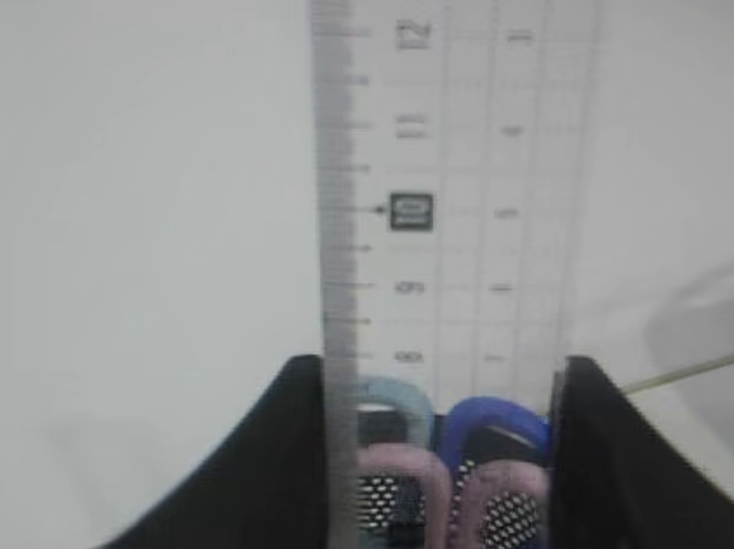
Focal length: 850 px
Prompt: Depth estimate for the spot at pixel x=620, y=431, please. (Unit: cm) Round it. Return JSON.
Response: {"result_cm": 10}

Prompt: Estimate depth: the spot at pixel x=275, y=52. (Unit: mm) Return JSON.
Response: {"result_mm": 545}

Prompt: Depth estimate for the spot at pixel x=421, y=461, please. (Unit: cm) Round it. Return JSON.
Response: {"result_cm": 11}

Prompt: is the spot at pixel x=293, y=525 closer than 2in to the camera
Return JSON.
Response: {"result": false}

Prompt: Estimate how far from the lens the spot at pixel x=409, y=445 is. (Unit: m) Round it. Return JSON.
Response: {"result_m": 0.11}

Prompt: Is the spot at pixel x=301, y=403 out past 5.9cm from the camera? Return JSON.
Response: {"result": true}

